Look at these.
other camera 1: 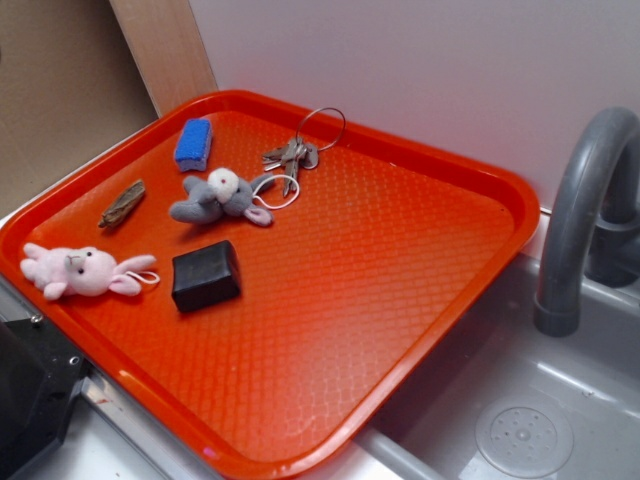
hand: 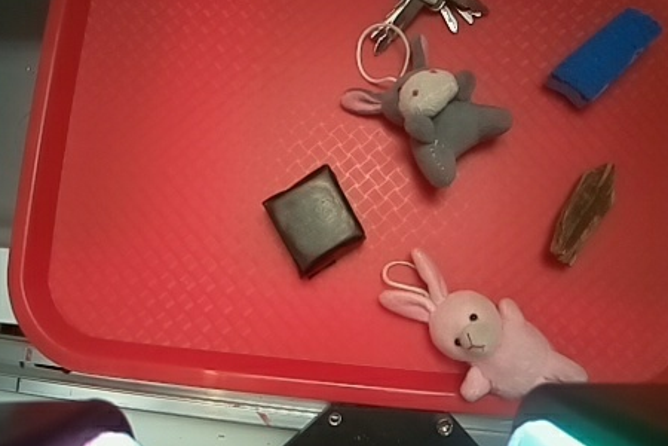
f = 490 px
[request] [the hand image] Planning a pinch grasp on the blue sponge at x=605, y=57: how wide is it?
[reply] 29 mm
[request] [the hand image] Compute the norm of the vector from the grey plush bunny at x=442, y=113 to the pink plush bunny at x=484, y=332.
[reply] 117 mm
